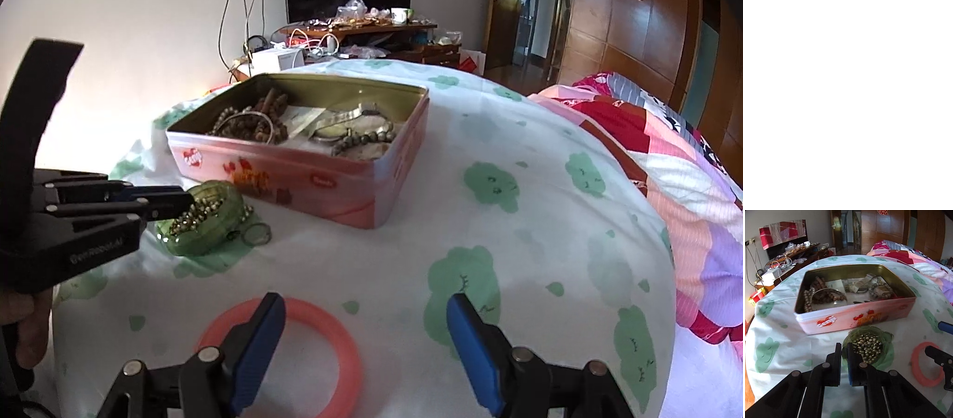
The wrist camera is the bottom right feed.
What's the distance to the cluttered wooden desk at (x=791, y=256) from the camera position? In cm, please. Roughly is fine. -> 91
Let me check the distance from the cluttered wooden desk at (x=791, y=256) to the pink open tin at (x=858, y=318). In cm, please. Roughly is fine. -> 128
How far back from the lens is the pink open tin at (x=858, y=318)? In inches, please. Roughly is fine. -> 6
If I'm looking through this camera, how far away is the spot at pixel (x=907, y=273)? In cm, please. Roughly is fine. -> 31
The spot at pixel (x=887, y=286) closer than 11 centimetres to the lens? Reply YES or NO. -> NO
